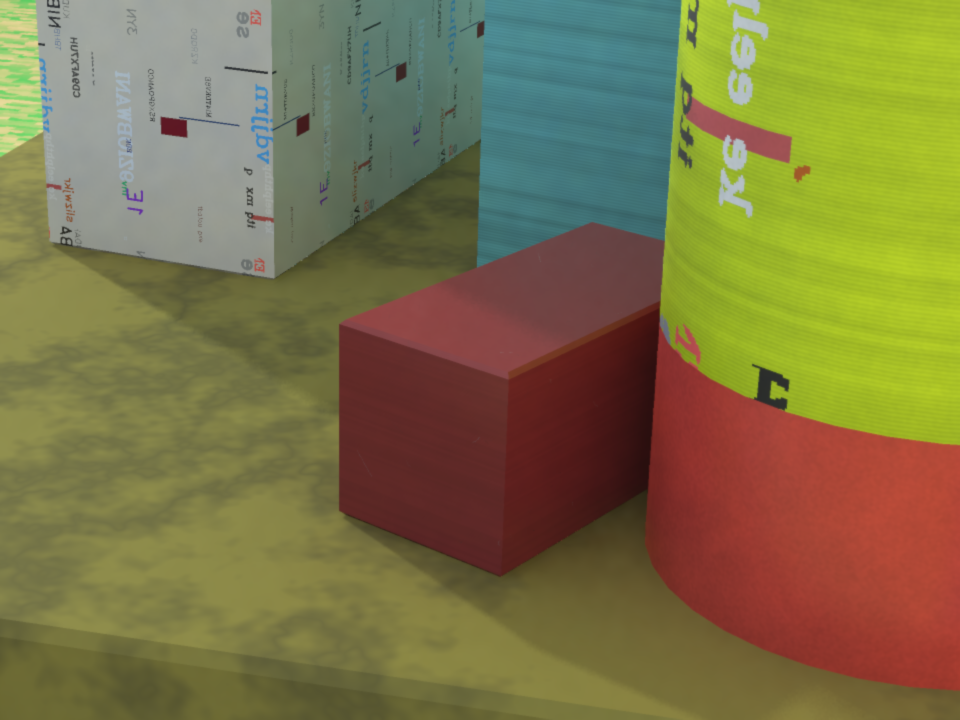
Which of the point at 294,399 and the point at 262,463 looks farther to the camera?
the point at 294,399

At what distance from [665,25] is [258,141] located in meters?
0.096

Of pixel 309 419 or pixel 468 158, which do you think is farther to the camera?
pixel 468 158

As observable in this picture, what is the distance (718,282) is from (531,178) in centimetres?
14.5

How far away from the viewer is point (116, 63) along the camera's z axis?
17.13 inches

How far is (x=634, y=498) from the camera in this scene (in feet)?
1.119

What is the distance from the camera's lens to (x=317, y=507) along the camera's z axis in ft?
1.096

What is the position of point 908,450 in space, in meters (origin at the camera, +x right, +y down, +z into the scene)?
(0.061, 0.013, 0.272)

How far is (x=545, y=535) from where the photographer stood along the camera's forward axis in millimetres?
319

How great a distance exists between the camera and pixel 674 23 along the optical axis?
0.395m

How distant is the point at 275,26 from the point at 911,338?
199 mm

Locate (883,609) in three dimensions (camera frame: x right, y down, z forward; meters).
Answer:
(0.060, 0.037, 0.282)

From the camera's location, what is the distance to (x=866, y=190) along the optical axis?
0.856 feet

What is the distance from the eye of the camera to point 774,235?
0.272 metres

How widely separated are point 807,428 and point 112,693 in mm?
113

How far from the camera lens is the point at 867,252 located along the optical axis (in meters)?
0.264

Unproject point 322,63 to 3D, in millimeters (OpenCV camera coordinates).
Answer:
(-37, -69, 445)

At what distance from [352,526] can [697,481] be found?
64 millimetres

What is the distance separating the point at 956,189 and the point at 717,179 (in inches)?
1.48

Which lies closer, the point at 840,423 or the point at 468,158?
the point at 840,423

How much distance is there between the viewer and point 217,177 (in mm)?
436

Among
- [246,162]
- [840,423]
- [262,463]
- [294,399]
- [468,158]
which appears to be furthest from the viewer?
[468,158]

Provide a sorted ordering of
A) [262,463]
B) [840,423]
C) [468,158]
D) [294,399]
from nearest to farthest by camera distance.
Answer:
[840,423] → [262,463] → [294,399] → [468,158]
